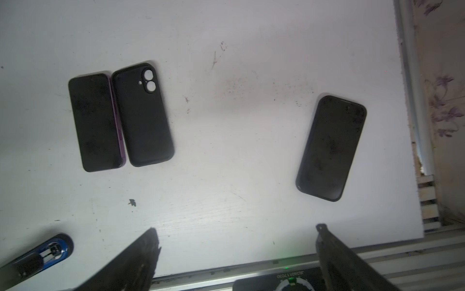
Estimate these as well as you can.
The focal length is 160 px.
[request] Along the line the hand is pointing, how far ahead of the fingertips does the glossy black rectangular phone at (x=94, y=108) lie in inches? Tell me briefly.
[reply] About 8.1 inches.
[request] Using the camera on my hand, how far up or down is the glossy black rectangular phone at (x=94, y=108) from where I point in inches? Tell me briefly.
[reply] 0.6 inches up relative to the gripper axis.
[request] For alignment with the glossy black rectangular phone at (x=94, y=108), what lateral step should the arm take in inches? Answer in a sentence.
[reply] It's 9.0 inches to the left.
